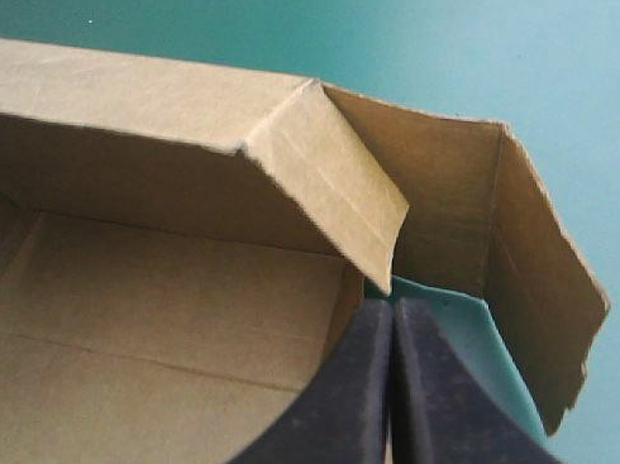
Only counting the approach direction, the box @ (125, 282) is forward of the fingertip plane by 30.0 centimeters.
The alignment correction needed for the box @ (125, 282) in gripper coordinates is 19.1 centimeters left and 15.9 centimeters down.
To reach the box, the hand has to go left.
